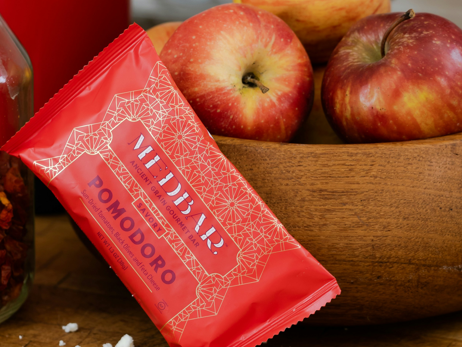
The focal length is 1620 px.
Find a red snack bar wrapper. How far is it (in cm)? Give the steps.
Position in the image: (169, 208)
Edge pixels: (68, 82), (270, 336)
Span in pixels = √((270 − 68)² + (336 − 82)²) = 325 px
True span ≈ 13.5 cm
Distance = focal length × true span ÷ span in pixels = 1620 × 13.5 ÷ 325 = 67.3 cm
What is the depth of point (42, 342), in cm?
71.4
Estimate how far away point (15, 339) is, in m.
0.716
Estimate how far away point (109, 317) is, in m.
0.738
